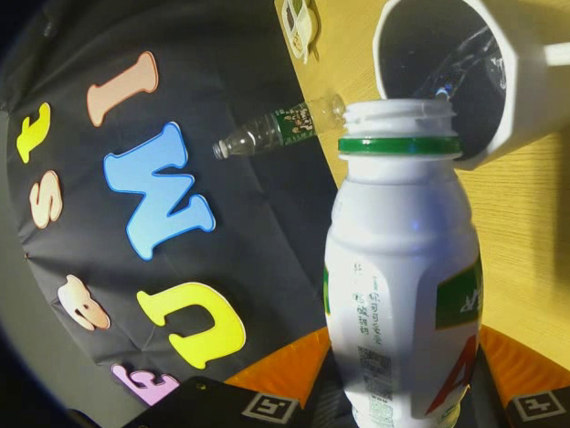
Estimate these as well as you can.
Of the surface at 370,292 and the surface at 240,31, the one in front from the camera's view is the surface at 370,292.
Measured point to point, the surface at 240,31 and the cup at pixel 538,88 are 96.6 centimetres apart.
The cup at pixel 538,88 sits 6.5 centimetres from the camera.
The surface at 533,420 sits 3.9 centimetres from the camera.
